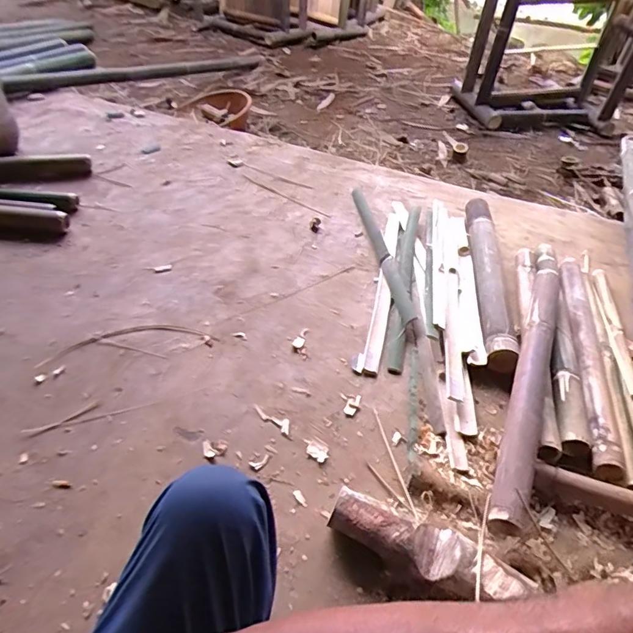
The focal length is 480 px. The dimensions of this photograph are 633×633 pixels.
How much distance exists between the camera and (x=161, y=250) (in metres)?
1.228

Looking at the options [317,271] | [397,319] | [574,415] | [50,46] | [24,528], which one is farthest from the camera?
[50,46]

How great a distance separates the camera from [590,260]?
53.61 inches

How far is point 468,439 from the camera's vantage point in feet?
2.981

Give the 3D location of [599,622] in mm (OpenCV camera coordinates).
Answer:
(132, 143, 224)

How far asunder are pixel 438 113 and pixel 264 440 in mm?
2195

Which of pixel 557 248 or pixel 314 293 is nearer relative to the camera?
pixel 314 293

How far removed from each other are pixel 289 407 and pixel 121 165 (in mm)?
1039

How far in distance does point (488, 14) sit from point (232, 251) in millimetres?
1877

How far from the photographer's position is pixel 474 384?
3.325 feet

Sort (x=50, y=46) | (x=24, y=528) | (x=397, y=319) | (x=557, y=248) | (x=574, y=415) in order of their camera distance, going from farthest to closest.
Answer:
(x=50, y=46), (x=557, y=248), (x=397, y=319), (x=574, y=415), (x=24, y=528)

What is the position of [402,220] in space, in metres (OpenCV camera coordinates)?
(0.255, -0.285, 1.427)

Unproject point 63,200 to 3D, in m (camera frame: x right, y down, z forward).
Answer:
(-0.664, -0.304, 1.261)

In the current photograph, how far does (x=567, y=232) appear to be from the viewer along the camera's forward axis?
1.461m

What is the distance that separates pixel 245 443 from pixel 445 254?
728 mm

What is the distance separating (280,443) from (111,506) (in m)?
0.297

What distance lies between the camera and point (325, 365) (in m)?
1.025

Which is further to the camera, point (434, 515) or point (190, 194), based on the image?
point (190, 194)

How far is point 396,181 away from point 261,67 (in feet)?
4.767

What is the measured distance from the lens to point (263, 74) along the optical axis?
2.611 meters

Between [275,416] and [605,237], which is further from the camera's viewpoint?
[605,237]

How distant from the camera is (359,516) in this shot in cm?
73.2

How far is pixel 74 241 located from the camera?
119.4 cm
